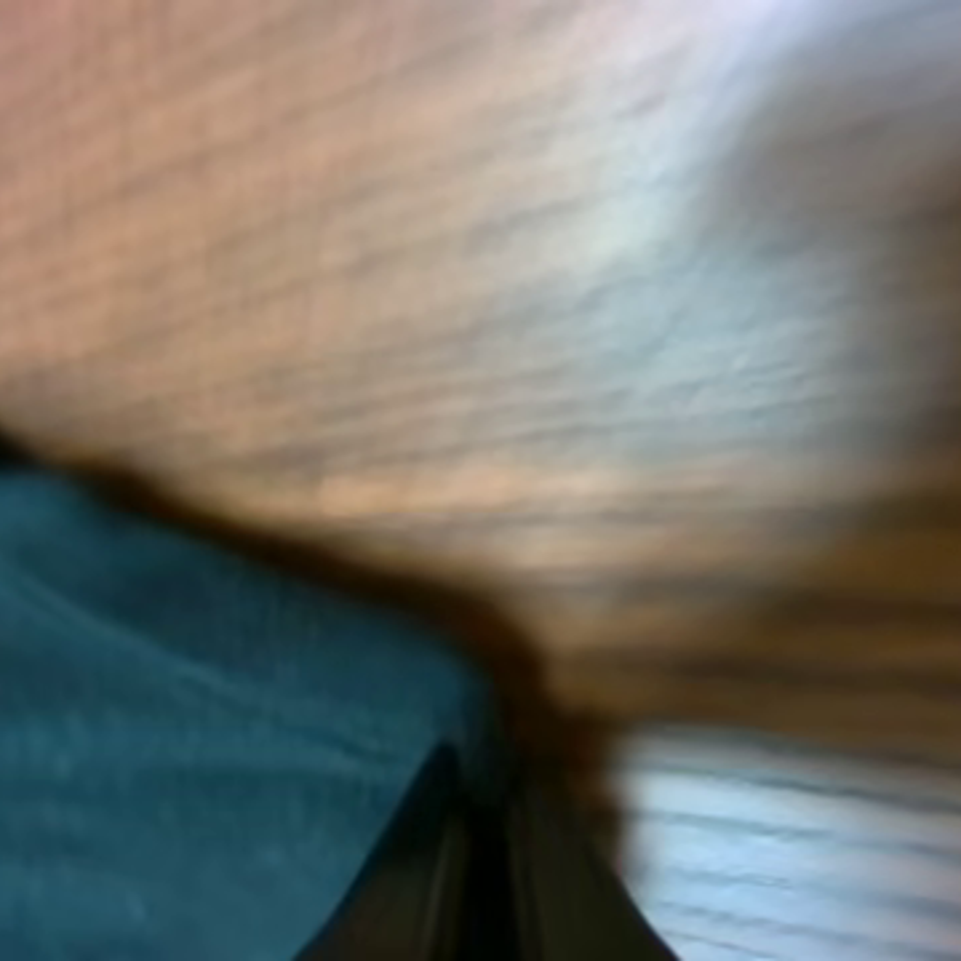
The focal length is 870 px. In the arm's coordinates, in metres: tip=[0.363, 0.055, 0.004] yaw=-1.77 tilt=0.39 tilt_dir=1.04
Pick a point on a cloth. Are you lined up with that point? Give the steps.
Cloth: pixel (33, 738)
Spot straight below the gripper: (527, 724)
Gap right in the picture ≈ -0.082 m
Gap up in the picture ≈ -0.021 m
Picture right, in the arm's axes = (cos(yaw), sin(yaw)) = (cos(-1.77), sin(-1.77)) = (-0.198, -0.980)
Picture up, in the arm's axes = (-sin(yaw), cos(yaw)) = (0.980, -0.198)
Move = gap right * picture right + gap up * picture up = -0.082 * (-0.198, -0.980) + (-0.021) * (0.980, -0.198) = (-0.004, 0.085) m
Goal = tip + move = (0.363, 0.055) + (-0.004, 0.085) = (0.359, 0.140) m
Distance to move = sqrt((-0.004)^2 + 0.085^2) = 0.085 m
Lined up (within 0.02 m)? 0.085 >= 0.02, so no
